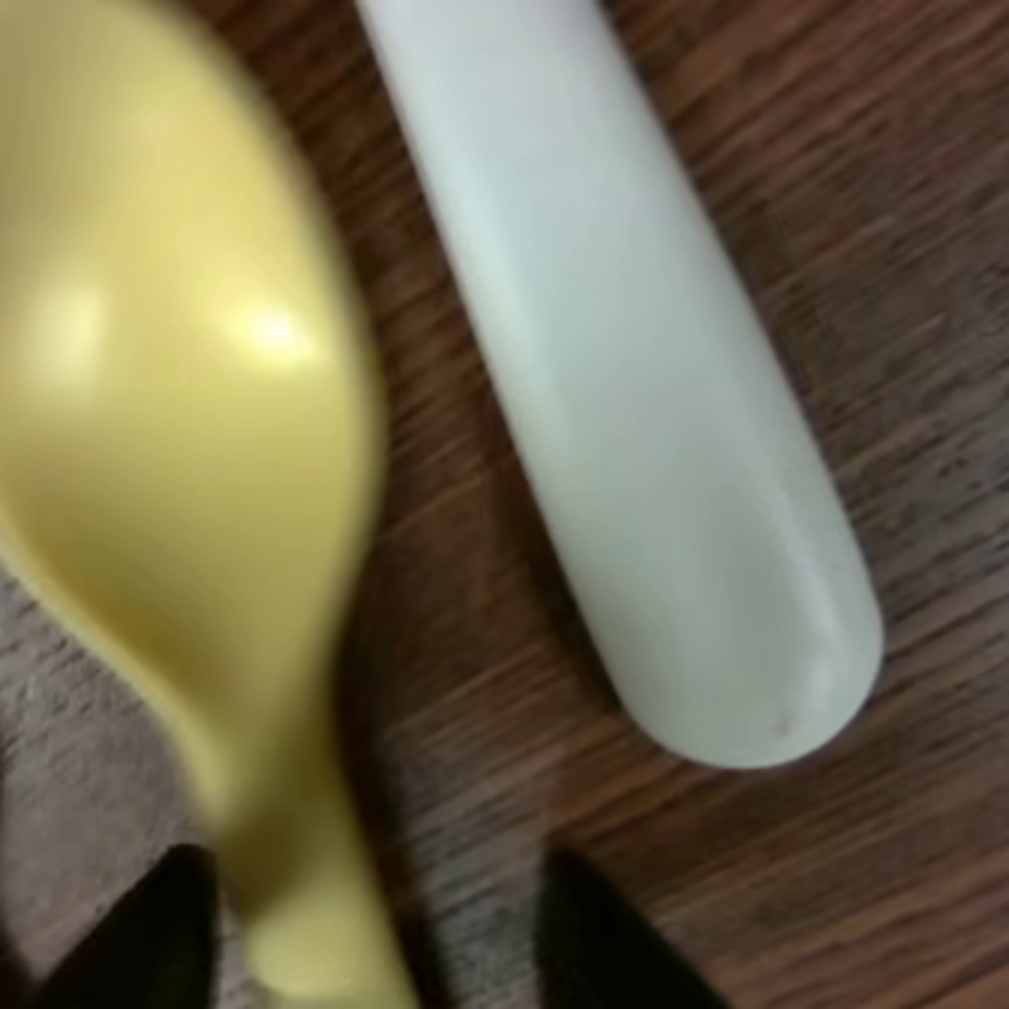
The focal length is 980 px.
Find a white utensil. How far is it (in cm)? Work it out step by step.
Pixel: (689, 499)
Opposite edges: (502, 410), (752, 308)
Size in the image = √((752 - 502)² + (410 - 308)²) = 270 px
Real size ≈ 2.2 cm
Distance from the camera = focal length · real size / size in the image = 980 · 2.2 / 270 = 8.0 cm
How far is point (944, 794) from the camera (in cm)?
9.0
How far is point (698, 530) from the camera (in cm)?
8.4
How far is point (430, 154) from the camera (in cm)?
7.8
